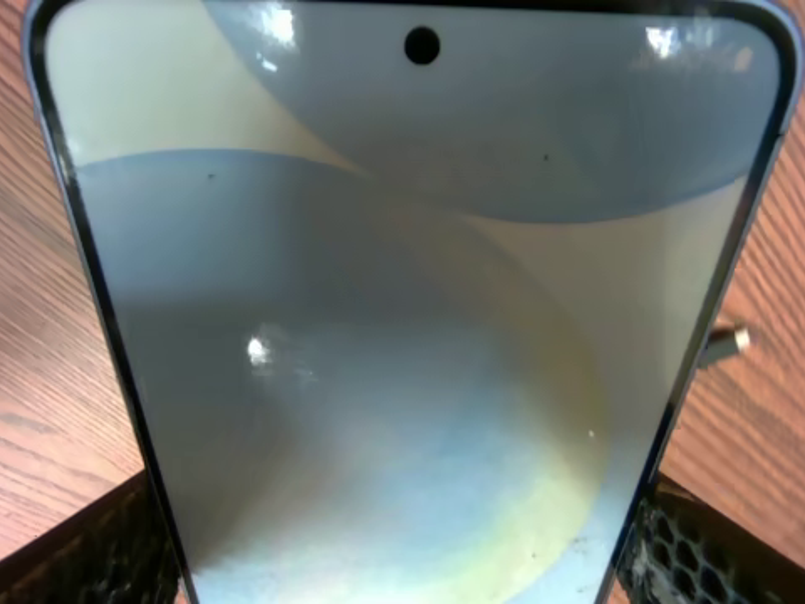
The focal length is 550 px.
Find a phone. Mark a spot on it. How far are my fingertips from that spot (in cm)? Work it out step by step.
Where the fingertips would meet: pixel (408, 496), depth ≈ 9.5 cm
Phone: pixel (410, 195), depth ≈ 6.0 cm
Forward = object depth − fingertip depth = 6.0 − 9.5 = -3.5 cm
Right of the fingertips ≈ 0.1 cm
Down from the fingertips ≈ -4.6 cm
Distance = √(forward² + right² + down²) = √((-3.5)² + 0.1² + (-4.6)²) = 5.8 cm
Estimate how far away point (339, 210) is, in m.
0.061
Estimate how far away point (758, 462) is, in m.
0.285
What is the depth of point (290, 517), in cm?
8.4
